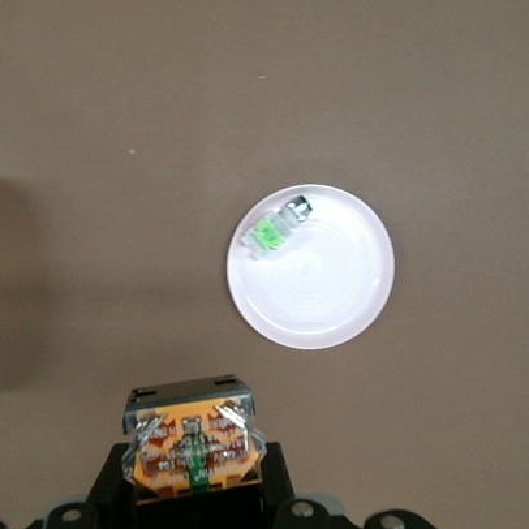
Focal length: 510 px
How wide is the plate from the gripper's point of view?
Roughly 188 mm.

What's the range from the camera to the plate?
Roughly 579 mm.

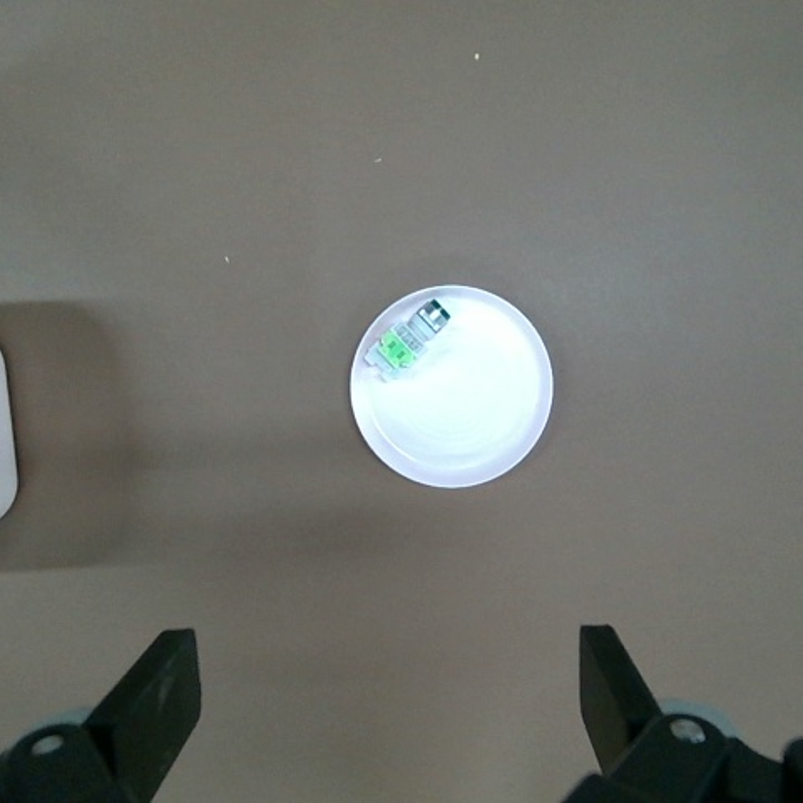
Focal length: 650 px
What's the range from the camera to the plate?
Roughly 606 mm.

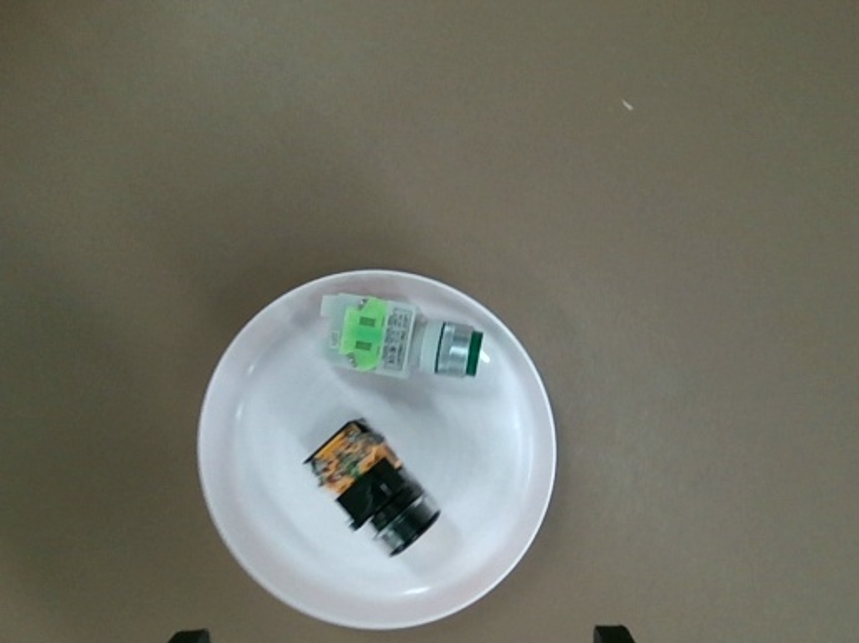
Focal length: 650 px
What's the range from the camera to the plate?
Roughly 340 mm.

